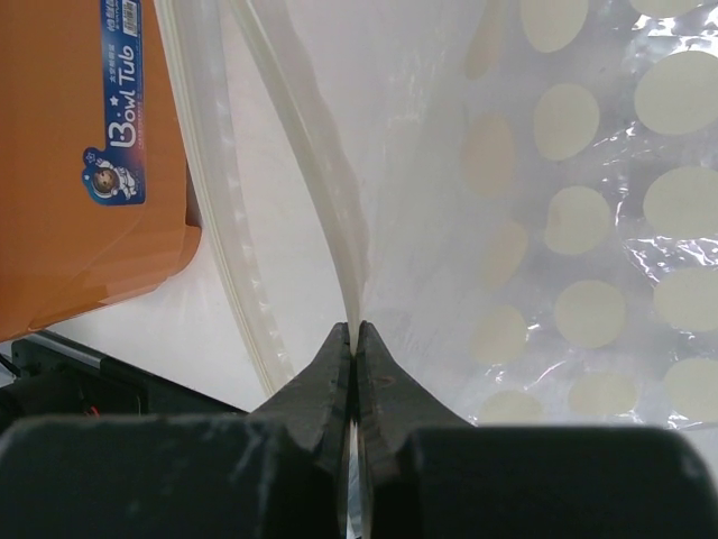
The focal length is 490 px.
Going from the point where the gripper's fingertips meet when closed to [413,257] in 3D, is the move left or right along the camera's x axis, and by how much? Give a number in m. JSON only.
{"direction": "right", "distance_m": 0.038}

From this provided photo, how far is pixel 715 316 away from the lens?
0.790 feet

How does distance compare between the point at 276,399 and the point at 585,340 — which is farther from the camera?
the point at 585,340

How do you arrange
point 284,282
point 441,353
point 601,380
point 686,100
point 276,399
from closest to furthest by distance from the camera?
point 276,399 → point 686,100 → point 601,380 → point 441,353 → point 284,282

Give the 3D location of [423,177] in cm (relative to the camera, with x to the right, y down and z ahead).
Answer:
(3.8, -5.6, 29.3)

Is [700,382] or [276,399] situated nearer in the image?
[276,399]

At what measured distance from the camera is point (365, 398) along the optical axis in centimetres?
8.6

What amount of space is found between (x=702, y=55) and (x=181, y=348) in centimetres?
39.8

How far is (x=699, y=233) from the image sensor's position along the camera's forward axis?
238 millimetres

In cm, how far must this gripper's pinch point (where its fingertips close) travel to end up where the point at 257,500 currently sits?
12.1

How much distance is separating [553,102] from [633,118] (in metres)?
0.040

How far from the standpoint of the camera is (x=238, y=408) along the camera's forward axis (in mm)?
385

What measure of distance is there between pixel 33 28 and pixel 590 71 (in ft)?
0.894

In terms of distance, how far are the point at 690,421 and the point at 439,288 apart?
0.153 metres

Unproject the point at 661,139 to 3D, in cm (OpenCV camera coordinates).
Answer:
(15.0, -6.5, 23.7)

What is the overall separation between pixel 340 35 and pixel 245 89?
0.077 m

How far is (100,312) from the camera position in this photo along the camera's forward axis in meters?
0.439

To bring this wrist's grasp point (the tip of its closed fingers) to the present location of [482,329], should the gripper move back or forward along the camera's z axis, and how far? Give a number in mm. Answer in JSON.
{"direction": "forward", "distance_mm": 145}

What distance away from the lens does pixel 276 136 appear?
32.7cm

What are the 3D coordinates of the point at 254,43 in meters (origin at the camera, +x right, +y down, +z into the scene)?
(-0.071, -0.149, 0.312)

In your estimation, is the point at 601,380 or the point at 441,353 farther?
the point at 441,353

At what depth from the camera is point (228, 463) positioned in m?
0.029

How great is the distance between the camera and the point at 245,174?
0.342 m

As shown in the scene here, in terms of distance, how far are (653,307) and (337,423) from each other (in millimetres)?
241

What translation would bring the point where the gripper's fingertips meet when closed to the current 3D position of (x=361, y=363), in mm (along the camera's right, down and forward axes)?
(5, 3, -43)

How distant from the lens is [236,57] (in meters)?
0.325

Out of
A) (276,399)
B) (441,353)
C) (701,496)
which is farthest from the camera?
(441,353)
